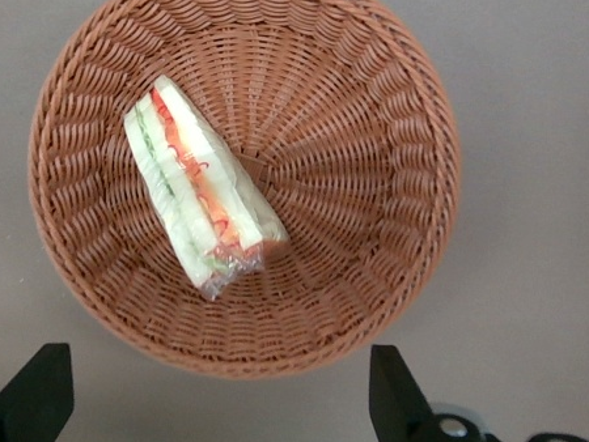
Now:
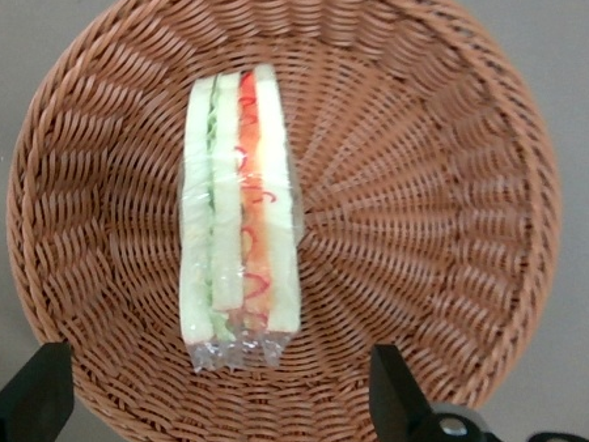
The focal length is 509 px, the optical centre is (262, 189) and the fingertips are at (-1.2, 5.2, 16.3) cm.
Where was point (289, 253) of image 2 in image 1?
[231, 193]
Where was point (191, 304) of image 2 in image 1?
[188, 261]
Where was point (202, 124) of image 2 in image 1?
[141, 143]
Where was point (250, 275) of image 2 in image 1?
[216, 222]
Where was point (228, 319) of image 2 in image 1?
[215, 257]
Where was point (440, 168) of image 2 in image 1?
[361, 98]
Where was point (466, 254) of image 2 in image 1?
[399, 160]
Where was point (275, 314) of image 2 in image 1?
[242, 236]
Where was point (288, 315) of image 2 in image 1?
[251, 232]
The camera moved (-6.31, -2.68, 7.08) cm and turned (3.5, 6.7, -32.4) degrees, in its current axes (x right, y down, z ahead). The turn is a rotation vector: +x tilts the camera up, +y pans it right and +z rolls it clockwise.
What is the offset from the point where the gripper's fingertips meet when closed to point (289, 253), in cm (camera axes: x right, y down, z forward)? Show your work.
Same point in image 1: (231, 193)
Lens distortion: small
Without the rotation = (231, 193) rotated by (-3.5, -6.7, 32.4) degrees = (168, 189)
Parallax in x = 168 - 289 = -121 px
Pixels from centre = 168 - 262 = -94 px
Depth = (focal length × move right - pixels from centre × move ahead) / parallax = (509 × (-6.31) - (-94) × 7.08) / (-121) = (-3211.79 - (-665.52)) / (-121) = -2546.27 / (-121) = 21.0 cm
Right of the camera = (x - centre x) × depth / focal length = (289 - 262) × 21.0 / 509 = 1.1 cm
Down from the camera = (y - centre y) × depth / focal length = (253 - 189) × 21.0 / 509 = 2.6 cm
From the fingertips = (right, down, depth) - fingertips = (1.1, 2.6, 21.0) - (-1.2, 5.2, 16.3) = (2.3, -2.6, 4.7) cm
Is that point where the fingertips would close? no
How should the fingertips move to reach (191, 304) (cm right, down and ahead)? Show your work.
Same point in image 1: (188, 261)
Lens distortion: small
Without the rotation = (188, 261) rotated by (-3.5, -6.7, 32.4) degrees = (91, 224)
Parallax in x = 91 - 191 = -100 px
Pixels from centre = 91 - 262 = -171 px
Depth = (focal length × move right - pixels from centre × move ahead) / parallax = (509 × (-6.31) - (-171) × 7.08) / (-100) = (-3211.79 - (-1210.68)) / (-100) = -2001.11 / (-100) = 20.0 cm
Right of the camera = (x - centre x) × depth / focal length = (191 - 262) × 20.0 / 509 = -2.8 cm
Down from the camera = (y - centre y) × depth / focal length = (304 - 189) × 20.0 / 509 = 4.5 cm
From the fingertips = (right, down, depth) - fingertips = (-2.8, 4.5, 20.0) - (-1.2, 5.2, 16.3) = (-1.6, -0.7, 3.7) cm
Is that point where the fingertips would close? no
